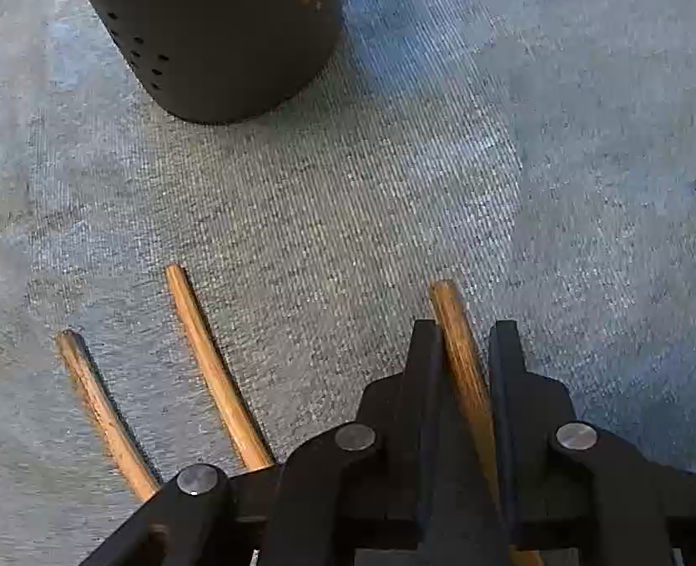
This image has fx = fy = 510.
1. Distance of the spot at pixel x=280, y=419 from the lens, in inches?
Its depth is about 6 in.
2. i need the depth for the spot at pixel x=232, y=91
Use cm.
Approximately 15 cm.
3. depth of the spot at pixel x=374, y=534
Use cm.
It's roughly 7 cm from the lens.
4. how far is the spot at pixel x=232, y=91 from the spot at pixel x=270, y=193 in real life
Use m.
approx 0.04 m
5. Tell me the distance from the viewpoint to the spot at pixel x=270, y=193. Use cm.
Around 16 cm.
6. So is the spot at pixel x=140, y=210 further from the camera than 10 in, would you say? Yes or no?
no
